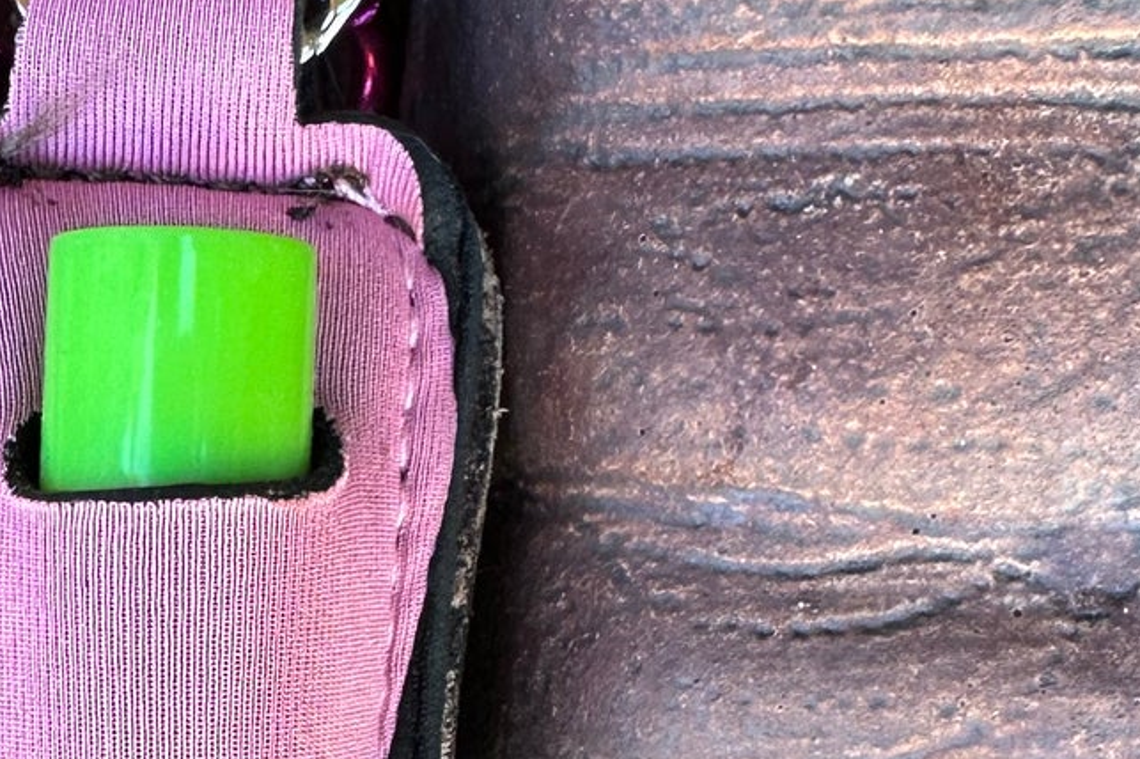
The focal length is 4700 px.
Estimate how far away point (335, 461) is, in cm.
27.7
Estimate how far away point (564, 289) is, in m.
0.29
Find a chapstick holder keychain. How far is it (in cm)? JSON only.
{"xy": [155, 713], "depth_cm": 27.3}
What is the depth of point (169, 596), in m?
0.27
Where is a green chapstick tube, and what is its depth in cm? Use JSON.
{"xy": [176, 359], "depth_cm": 27.2}
